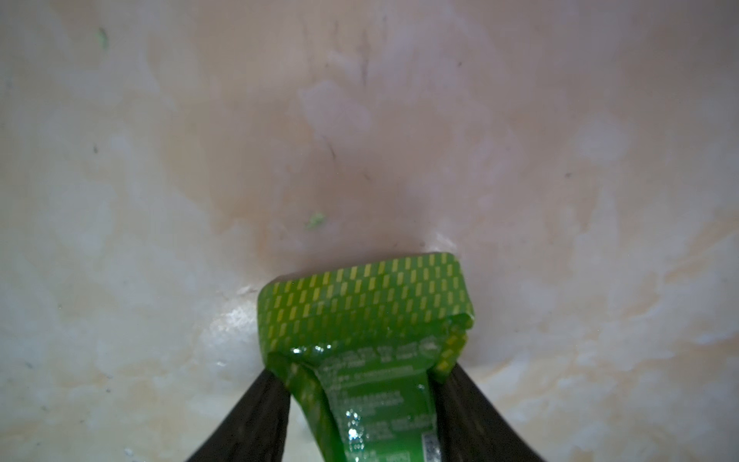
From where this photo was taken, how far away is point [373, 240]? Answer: about 88 millimeters
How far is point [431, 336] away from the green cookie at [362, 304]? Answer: about 21 millimeters
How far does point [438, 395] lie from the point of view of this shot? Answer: about 78 millimeters
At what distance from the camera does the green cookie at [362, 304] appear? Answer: about 75 millimeters
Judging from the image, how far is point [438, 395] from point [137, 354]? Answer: about 108 millimeters
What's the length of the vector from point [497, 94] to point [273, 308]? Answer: about 90 millimeters
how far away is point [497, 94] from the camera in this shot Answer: about 77 millimeters
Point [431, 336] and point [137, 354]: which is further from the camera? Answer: point [137, 354]
